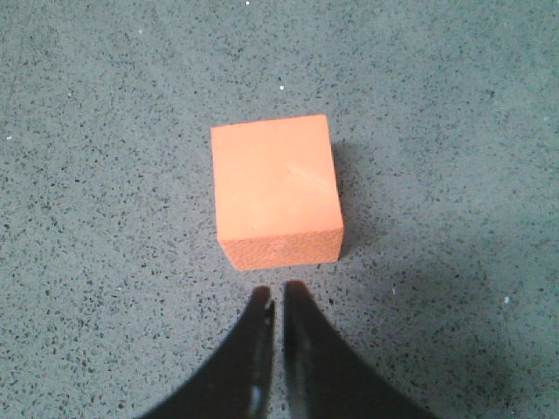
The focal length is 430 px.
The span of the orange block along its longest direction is 81 millimetres.
